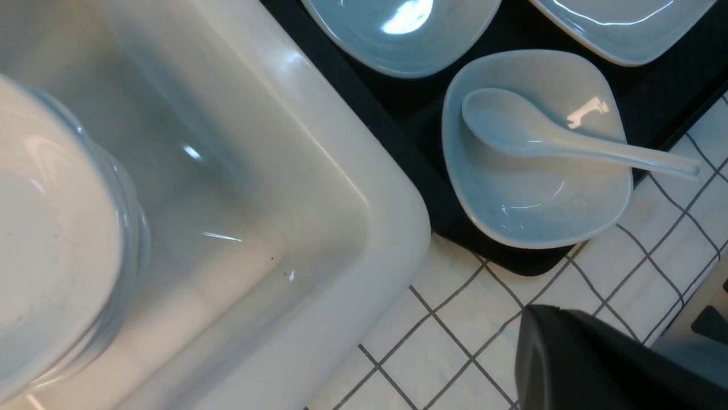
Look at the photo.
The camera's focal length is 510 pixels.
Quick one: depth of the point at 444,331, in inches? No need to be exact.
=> 13 in
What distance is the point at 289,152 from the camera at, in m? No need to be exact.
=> 0.21 m
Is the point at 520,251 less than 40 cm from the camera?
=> yep
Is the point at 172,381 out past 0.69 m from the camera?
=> nope
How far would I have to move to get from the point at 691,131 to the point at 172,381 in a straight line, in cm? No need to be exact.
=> 40 cm
